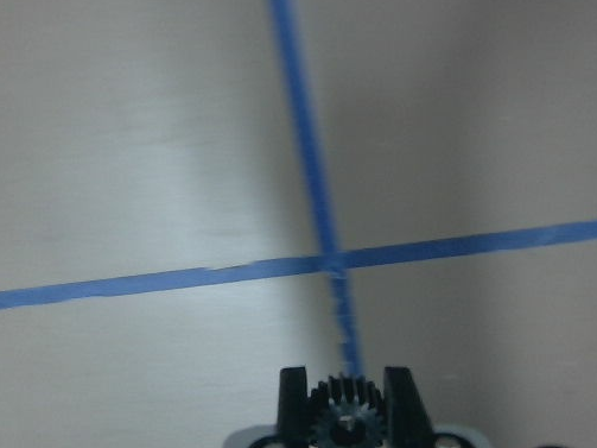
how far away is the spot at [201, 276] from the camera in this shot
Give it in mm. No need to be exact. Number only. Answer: 286
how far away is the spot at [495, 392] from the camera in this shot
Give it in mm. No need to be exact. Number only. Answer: 301
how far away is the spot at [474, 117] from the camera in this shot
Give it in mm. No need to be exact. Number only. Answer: 251
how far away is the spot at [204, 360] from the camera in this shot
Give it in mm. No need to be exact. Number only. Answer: 304
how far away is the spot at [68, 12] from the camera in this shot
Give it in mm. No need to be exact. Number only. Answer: 244
